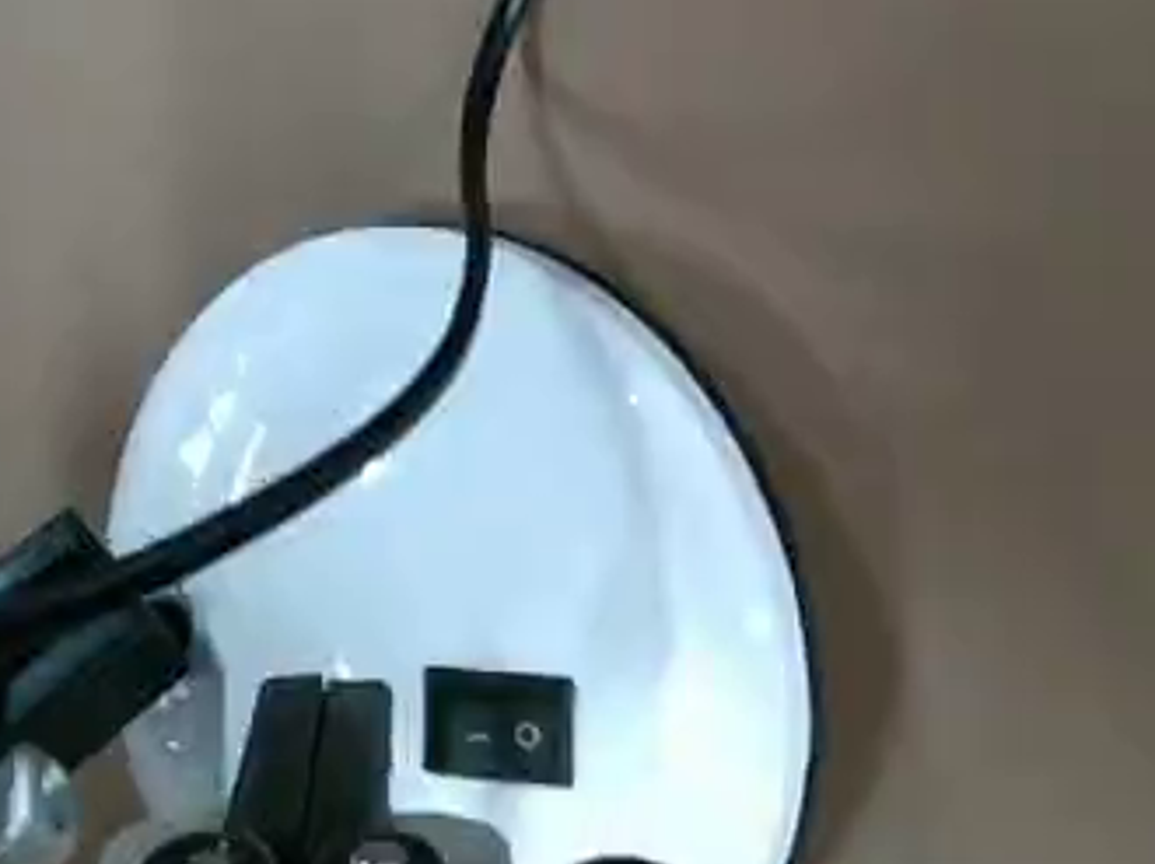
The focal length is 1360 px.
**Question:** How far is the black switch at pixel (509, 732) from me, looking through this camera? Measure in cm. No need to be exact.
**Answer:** approx. 21 cm

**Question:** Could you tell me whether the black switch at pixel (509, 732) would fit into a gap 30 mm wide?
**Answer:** yes

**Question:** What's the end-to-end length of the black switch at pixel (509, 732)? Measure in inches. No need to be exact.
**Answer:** approx. 1 in

